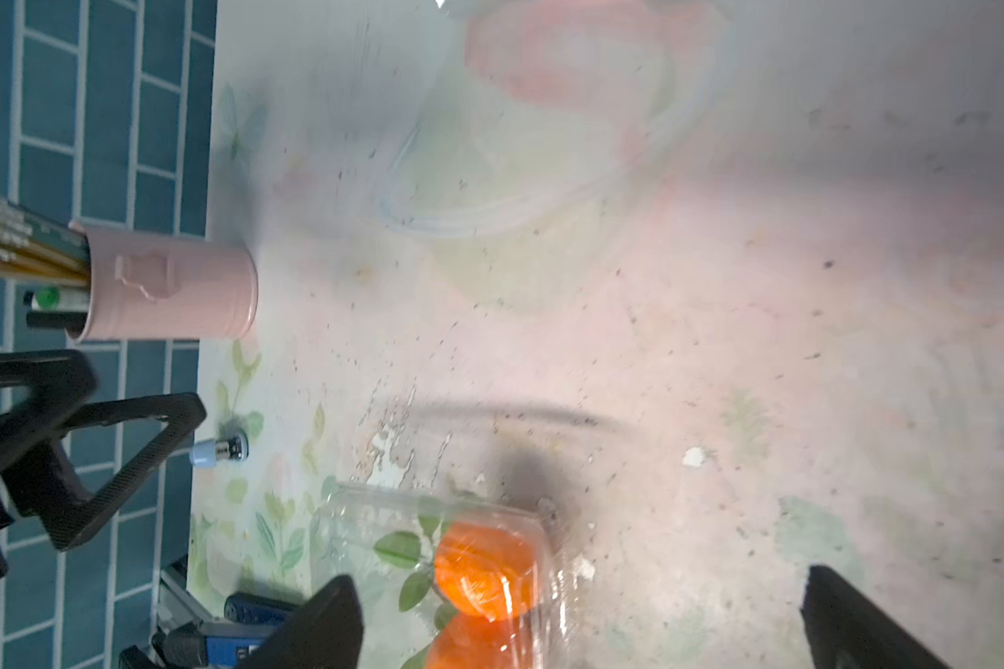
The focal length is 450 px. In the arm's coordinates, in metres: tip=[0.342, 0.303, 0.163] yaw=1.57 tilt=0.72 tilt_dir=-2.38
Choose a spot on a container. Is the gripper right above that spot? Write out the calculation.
Container: pixel (450, 567)
Going straight down, the gripper lands at: (731, 451)
Error right in the picture ~ -0.129 m
Error up in the picture ~ -0.060 m
Picture right, in the arm's axes = (cos(yaw), sin(yaw)) = (cos(1.57), sin(1.57)) = (0.001, 1.000)
Picture up, in the arm's axes = (-sin(yaw), cos(yaw)) = (-1.000, 0.001)
Move = error right * picture right + error up * picture up = -0.129 * (0.001, 1.000) + (-0.060) * (-1.000, 0.001) = (0.060, -0.129) m
Goal = tip + move = (0.342, 0.303) + (0.060, -0.129) = (0.402, 0.174) m
Distance to move = sqrt(0.060**2 + (-0.129)**2) = 0.142 m
Lined up (within 0.02 m)? 0.142 >= 0.02, so no
